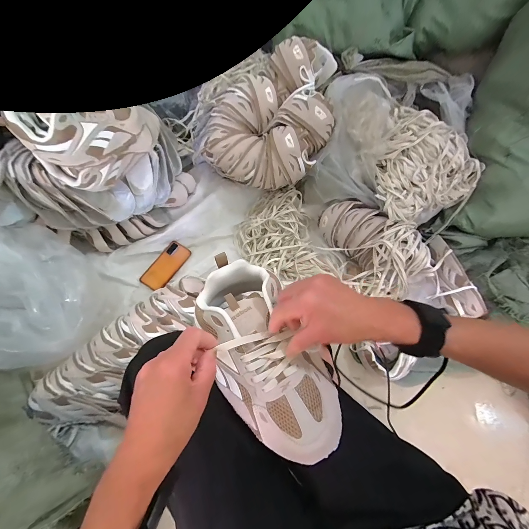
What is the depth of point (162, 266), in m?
0.743
